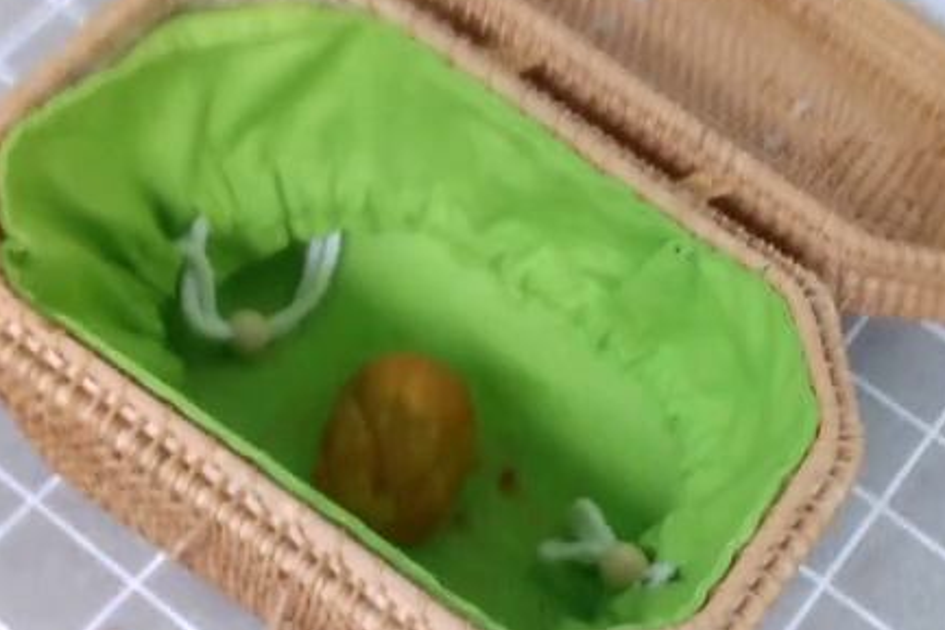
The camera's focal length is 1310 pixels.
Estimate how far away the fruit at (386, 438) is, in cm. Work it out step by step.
Actual size ~ 5.5 cm
Edge pixels: (329, 414), (468, 473)
Apparent size = sqrt((468 - 329)**2 + (473 - 414)**2) = 151 px
Depth = focal length * actual size / apparent size = 1310 * 5.5 / 151 = 47.7 cm
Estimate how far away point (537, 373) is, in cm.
52.5
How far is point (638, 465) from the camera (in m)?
0.52
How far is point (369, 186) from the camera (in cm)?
52.3
